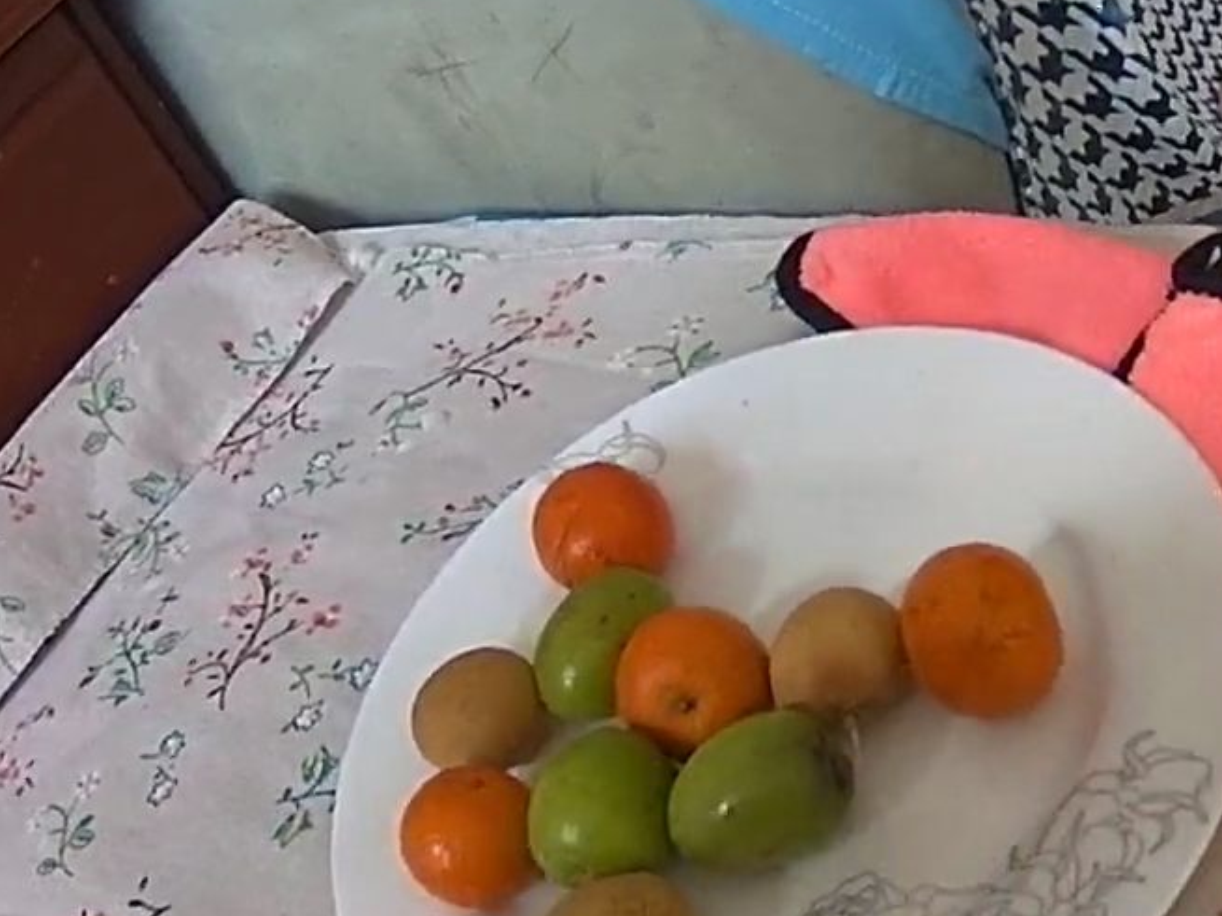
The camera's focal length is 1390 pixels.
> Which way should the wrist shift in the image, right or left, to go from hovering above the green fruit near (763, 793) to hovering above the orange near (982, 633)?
Right.
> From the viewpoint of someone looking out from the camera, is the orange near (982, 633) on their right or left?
Right.
